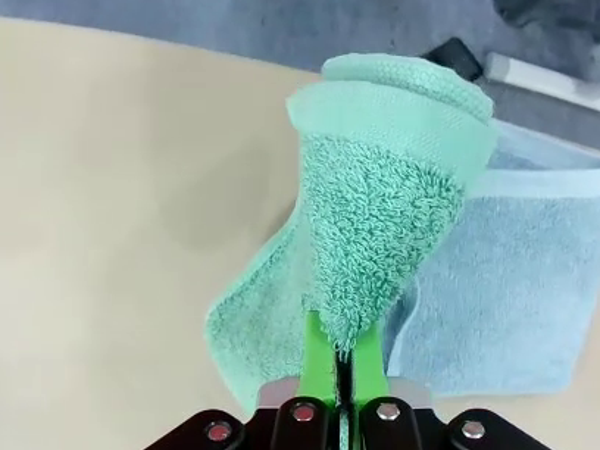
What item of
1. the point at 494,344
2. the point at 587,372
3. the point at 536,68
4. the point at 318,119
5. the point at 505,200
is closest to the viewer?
the point at 318,119

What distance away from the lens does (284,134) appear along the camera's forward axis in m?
0.355

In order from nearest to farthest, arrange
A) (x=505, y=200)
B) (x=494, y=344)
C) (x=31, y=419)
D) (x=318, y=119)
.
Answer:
(x=318, y=119)
(x=505, y=200)
(x=494, y=344)
(x=31, y=419)

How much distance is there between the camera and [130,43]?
1.159 feet

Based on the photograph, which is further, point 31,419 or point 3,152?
point 31,419

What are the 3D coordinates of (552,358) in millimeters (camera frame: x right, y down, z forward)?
(177, 95, 338)

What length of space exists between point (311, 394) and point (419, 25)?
48.13 inches

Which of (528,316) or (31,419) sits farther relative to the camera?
(31,419)

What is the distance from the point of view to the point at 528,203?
12.26 inches

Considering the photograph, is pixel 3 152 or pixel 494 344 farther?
pixel 3 152

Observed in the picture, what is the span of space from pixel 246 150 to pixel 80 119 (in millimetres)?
127

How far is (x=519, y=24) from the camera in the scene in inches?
45.47

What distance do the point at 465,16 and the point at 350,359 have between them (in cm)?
123.9

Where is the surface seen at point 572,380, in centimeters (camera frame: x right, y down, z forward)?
(21.1, 12.3, 36.5)

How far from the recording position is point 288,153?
35.6 cm

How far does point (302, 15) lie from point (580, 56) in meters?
0.710

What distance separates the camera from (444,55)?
1169 millimetres

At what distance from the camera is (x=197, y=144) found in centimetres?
35.9

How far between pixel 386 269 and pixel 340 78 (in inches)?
2.14

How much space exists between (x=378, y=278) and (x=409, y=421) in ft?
0.132

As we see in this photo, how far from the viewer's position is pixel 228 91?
0.354 metres

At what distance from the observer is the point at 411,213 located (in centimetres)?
13.1

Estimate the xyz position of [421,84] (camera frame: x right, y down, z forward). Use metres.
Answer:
(0.032, -0.037, 0.135)
